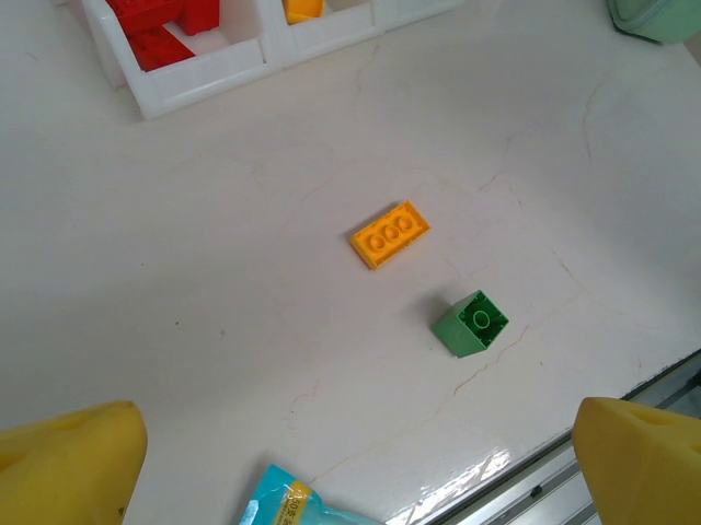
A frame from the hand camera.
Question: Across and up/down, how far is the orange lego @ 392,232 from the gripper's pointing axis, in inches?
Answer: Right 1.2 inches, then down 2.2 inches.

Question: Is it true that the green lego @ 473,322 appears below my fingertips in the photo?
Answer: No.

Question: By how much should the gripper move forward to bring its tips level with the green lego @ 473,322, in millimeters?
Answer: Roughly 184 millimeters.

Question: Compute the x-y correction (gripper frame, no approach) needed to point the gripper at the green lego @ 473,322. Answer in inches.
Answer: Right 3.3 inches, then down 3.8 inches.

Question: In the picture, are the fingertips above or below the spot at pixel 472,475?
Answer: Above.

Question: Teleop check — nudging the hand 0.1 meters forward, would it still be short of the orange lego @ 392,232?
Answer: Yes.

